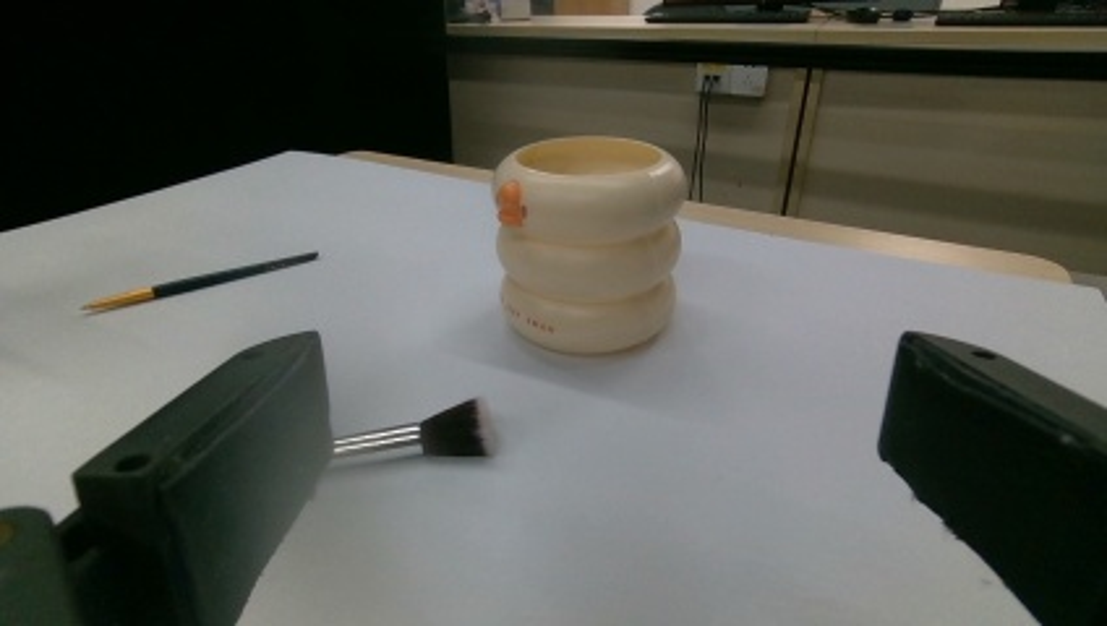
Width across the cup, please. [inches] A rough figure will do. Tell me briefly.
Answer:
Around 4 inches, I'd say.
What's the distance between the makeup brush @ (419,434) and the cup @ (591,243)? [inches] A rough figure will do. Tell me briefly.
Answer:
The distance is about 5 inches.
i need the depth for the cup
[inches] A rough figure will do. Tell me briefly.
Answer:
It's about 11 inches away.
